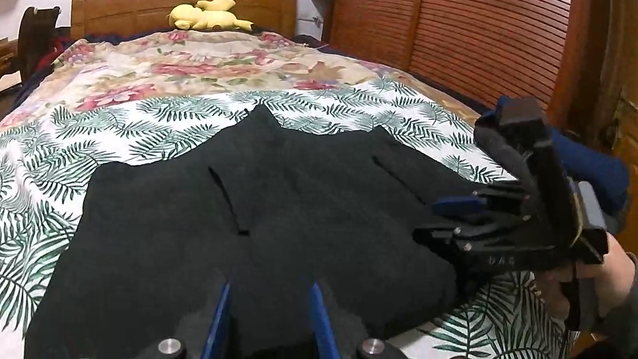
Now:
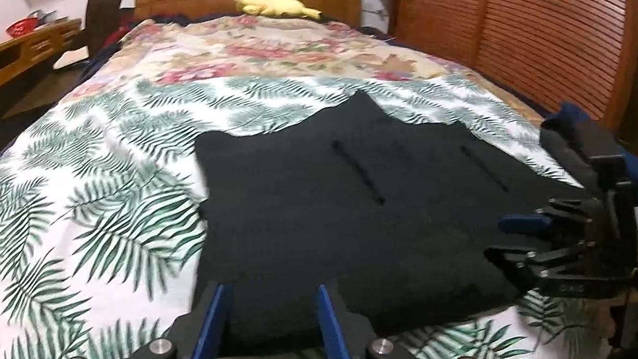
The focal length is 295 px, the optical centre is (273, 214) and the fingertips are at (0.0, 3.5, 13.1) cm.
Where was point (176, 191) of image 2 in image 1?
[60, 235]
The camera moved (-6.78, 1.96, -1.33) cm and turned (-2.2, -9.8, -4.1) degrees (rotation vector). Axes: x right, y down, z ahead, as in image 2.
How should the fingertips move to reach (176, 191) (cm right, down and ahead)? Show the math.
Match in image 1: (60, 235)
Lens distortion: too large to triangulate
Depth ≈ 26.9 cm
Right of the camera ≈ -9.2 cm
Down from the camera ≈ -2.3 cm
Offset = (right, down, depth) - fingertips = (-9.2, -2.3, 26.9) - (0.0, 3.5, 13.1) = (-9.2, -5.8, 13.8) cm
Between the fingers? no
